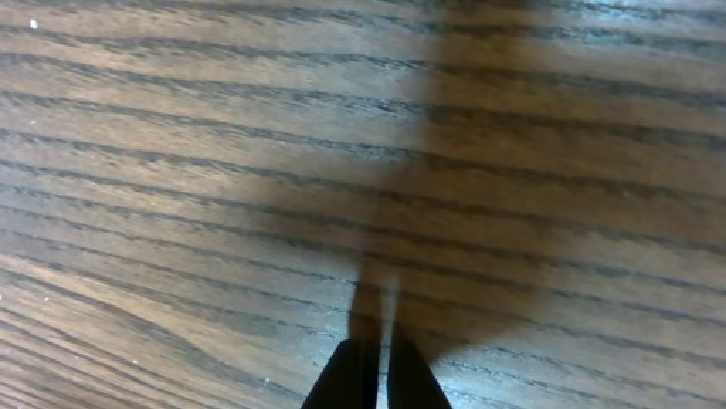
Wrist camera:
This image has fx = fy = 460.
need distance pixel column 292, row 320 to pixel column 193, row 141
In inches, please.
1.6

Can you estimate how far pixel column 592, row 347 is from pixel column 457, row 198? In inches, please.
1.5

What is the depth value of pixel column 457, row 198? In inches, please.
3.2

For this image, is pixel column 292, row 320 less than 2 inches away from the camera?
Nope

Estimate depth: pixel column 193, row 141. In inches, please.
3.4

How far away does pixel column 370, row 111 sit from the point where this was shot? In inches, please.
3.1

